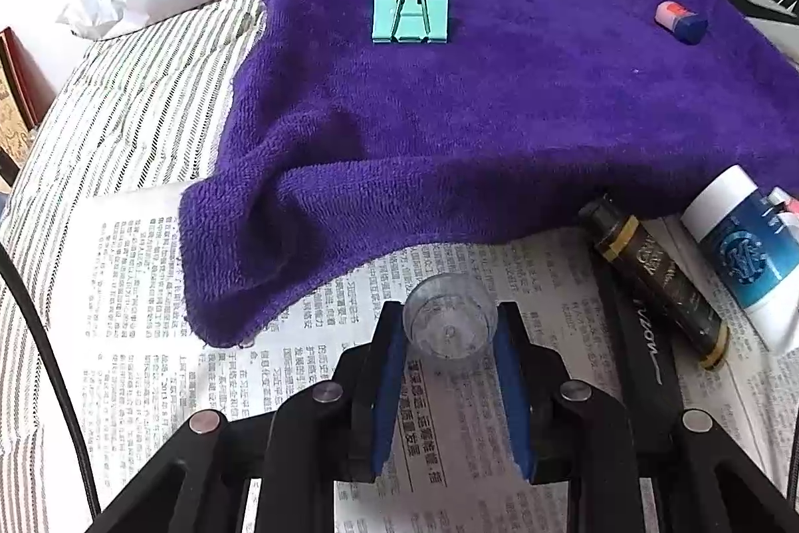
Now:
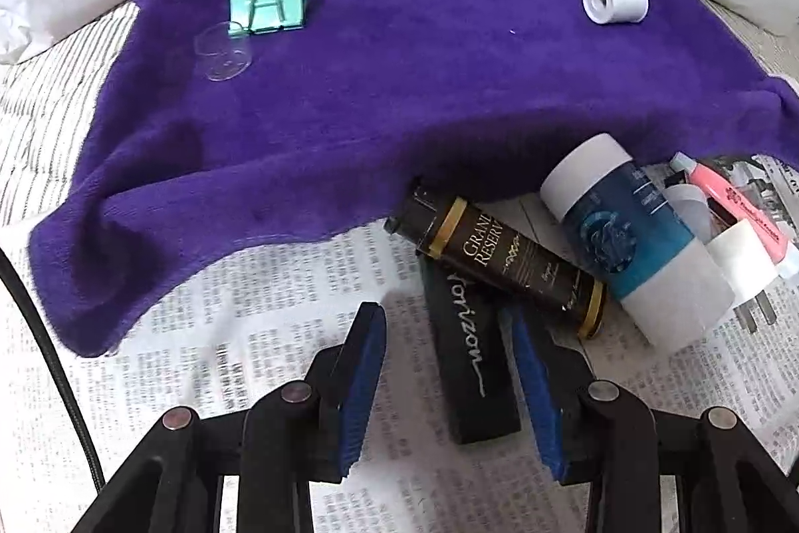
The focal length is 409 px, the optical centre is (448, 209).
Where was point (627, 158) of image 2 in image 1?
[754, 187]
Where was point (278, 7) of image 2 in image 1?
[423, 19]
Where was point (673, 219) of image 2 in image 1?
[791, 240]
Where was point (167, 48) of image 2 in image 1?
[309, 39]
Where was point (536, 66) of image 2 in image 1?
[660, 104]
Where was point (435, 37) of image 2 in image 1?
[572, 68]
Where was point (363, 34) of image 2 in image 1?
[507, 57]
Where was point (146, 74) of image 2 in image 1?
[293, 60]
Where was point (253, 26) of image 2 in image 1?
[397, 33]
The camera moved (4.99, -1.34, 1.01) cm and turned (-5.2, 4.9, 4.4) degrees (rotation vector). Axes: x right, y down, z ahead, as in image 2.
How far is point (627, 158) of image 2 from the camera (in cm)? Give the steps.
Same point in image 1: (754, 187)
Lens distortion: too large to triangulate
Depth by eye: about 12.8 cm
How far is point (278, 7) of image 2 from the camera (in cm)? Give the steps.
Same point in image 1: (423, 19)
Lens distortion: too large to triangulate
Depth by eye: about 18.1 cm
